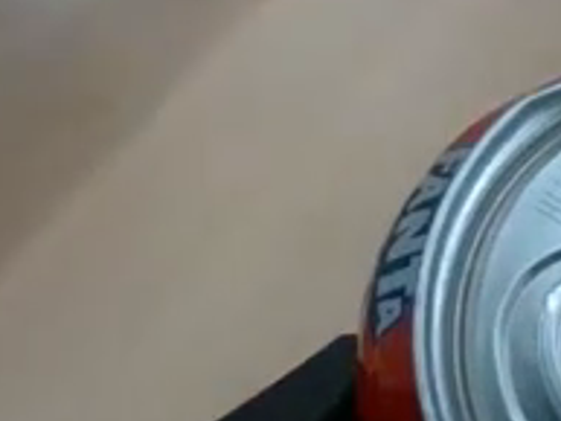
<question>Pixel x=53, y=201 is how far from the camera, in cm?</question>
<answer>35.2 centimetres</answer>
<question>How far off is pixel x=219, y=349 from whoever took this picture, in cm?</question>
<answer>33.9 centimetres</answer>
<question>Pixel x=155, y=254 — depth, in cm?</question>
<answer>34.8 centimetres</answer>
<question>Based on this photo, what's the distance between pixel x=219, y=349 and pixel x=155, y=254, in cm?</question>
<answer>4.0 centimetres</answer>
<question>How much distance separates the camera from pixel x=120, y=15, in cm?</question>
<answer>38.0 centimetres</answer>
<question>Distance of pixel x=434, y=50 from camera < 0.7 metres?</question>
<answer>Yes</answer>
